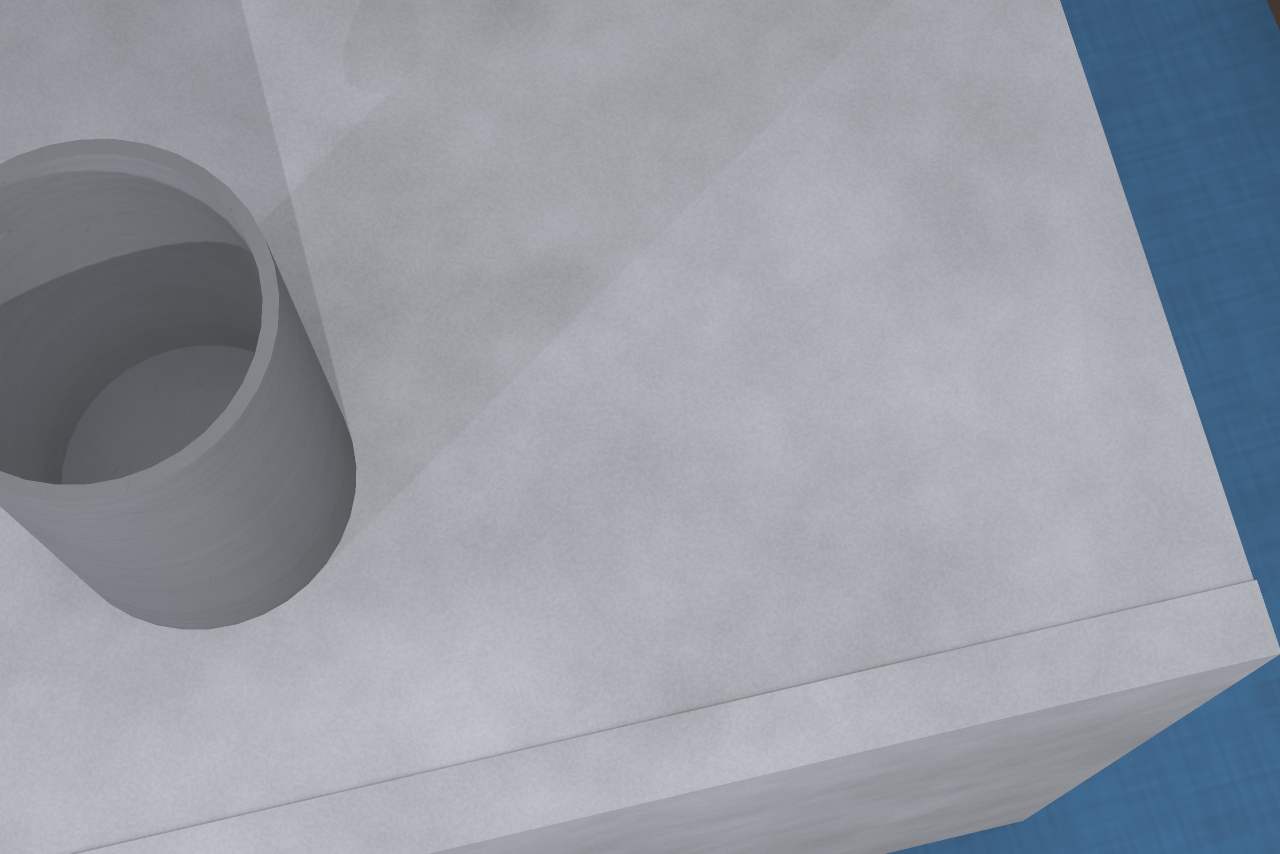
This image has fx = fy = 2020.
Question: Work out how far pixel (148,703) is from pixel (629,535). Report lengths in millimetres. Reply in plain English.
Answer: Straight-line distance, pixel (148,703) to pixel (629,535): 113 mm.

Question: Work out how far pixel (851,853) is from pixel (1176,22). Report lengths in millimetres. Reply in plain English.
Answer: Straight-line distance, pixel (851,853) to pixel (1176,22): 382 mm.

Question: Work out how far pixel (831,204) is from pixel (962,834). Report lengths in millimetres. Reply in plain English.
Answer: Straight-line distance, pixel (831,204) to pixel (962,834): 337 mm.

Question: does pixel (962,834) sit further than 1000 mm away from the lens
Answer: no

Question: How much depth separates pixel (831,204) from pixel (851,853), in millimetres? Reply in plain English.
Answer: Pixel (851,853) is farther from the camera than pixel (831,204) by 222 mm.

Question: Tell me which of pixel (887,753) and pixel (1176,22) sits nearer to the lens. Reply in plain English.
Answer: Between pixel (887,753) and pixel (1176,22), the lens is nearest to pixel (887,753).

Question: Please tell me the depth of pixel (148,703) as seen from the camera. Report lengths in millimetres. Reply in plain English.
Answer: Pixel (148,703) sits 446 mm from the camera.

